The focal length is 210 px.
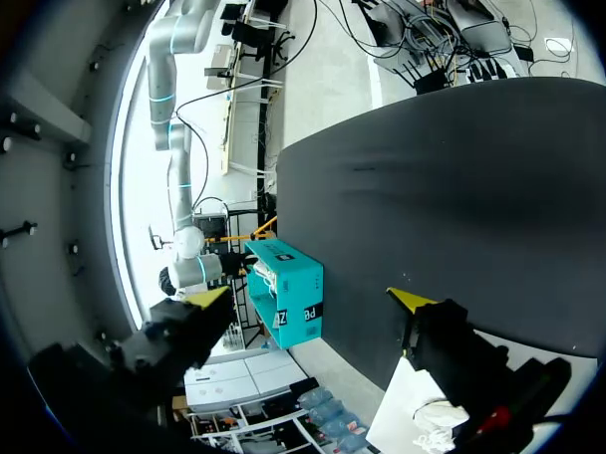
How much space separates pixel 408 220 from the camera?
0.363 m

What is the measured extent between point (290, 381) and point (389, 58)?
3.653m

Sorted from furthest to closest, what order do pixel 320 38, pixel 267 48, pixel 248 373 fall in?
pixel 248 373, pixel 267 48, pixel 320 38

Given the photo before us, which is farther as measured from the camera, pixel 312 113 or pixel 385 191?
pixel 312 113

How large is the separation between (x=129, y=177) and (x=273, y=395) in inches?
150.39

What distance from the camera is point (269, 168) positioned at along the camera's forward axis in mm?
3187

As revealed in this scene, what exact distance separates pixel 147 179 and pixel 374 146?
328.8 cm

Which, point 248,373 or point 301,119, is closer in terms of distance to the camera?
point 301,119

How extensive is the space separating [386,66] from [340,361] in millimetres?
2544

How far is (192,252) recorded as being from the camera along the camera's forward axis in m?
0.644

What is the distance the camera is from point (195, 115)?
265.9cm

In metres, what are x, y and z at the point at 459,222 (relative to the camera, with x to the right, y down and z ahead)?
(0.250, -0.004, 0.267)

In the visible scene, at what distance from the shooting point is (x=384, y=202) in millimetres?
411

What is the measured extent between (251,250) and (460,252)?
0.704 meters

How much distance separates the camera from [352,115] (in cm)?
149.6

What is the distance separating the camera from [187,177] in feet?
2.171

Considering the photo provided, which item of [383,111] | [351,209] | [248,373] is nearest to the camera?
[383,111]

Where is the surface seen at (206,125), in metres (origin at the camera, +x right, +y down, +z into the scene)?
(-1.521, -1.572, 2.776)

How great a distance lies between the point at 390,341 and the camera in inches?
16.05

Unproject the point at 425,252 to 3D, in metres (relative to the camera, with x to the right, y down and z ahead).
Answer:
(0.220, 0.048, 0.332)

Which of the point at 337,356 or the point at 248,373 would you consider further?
the point at 248,373

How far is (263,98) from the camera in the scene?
313.5cm

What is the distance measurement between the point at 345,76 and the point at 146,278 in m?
3.793
